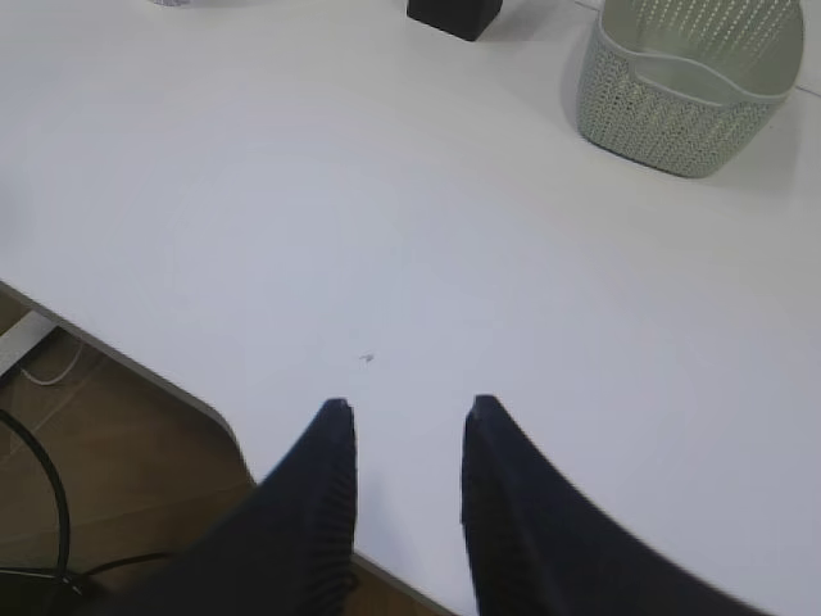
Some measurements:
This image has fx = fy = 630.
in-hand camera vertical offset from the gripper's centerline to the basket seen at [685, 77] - Up: 20 mm
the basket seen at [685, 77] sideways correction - Right: 204 mm
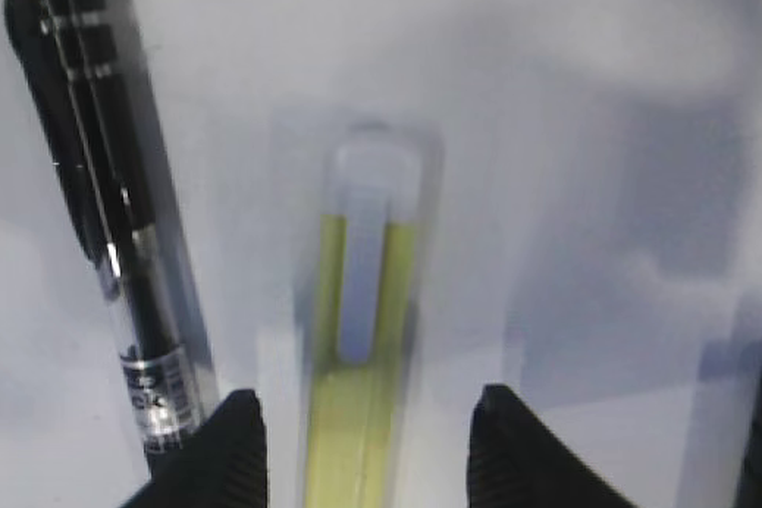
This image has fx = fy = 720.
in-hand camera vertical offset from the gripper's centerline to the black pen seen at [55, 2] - Up: 63 mm
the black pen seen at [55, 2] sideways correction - Left: 45 mm
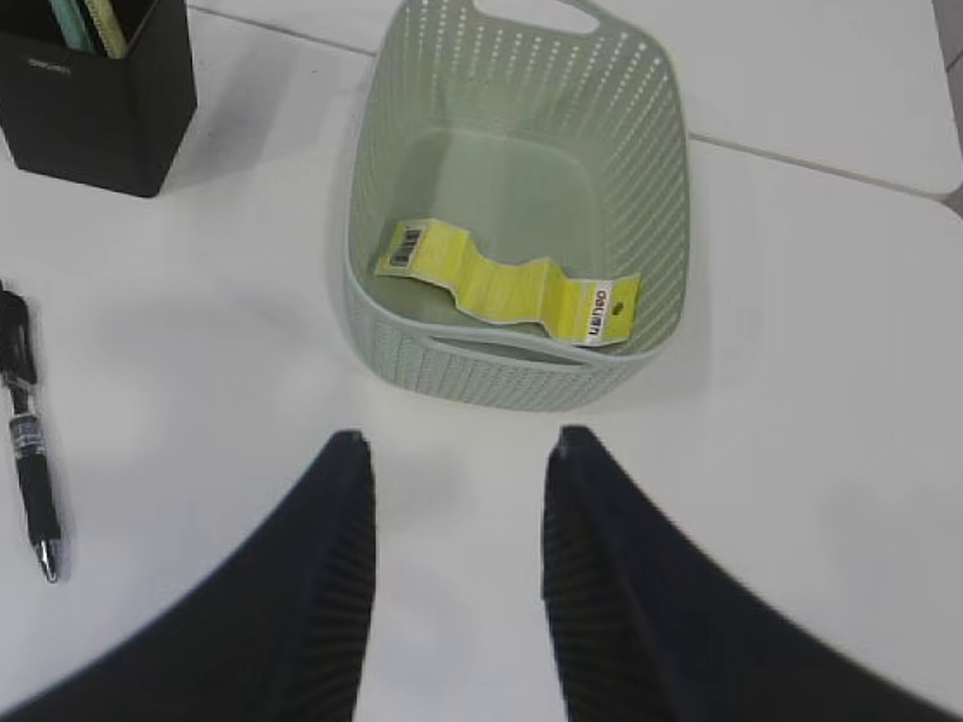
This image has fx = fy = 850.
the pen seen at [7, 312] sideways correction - Left: 202 mm
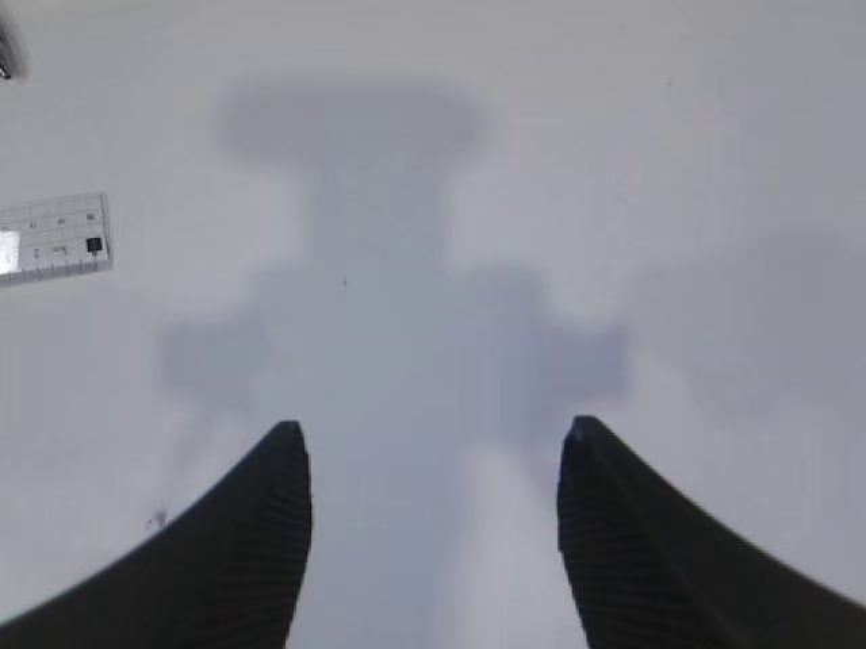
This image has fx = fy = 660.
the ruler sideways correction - Left: 134 mm
